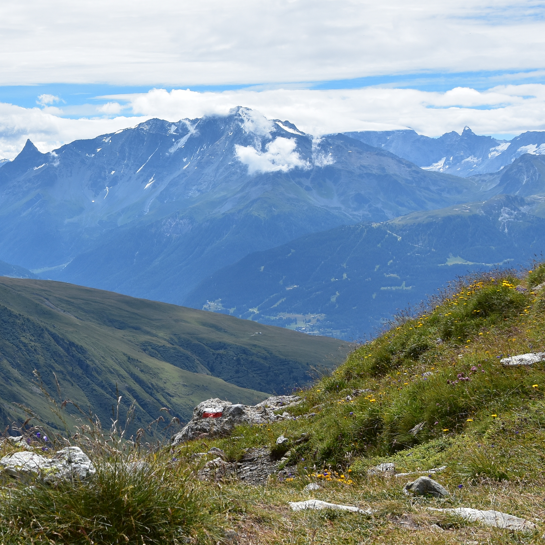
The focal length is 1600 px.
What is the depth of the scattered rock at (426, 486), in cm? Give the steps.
Endpoints: (403, 487), (449, 492)
Actual span ≈ 26.6 cm
Apparent span = sqrt((449 - 403)^2 + (492 - 487)^2) = 46 px
Depth = focal length * actual span / apparent span = 1600 * 26.6 / 46 = 925.2 cm
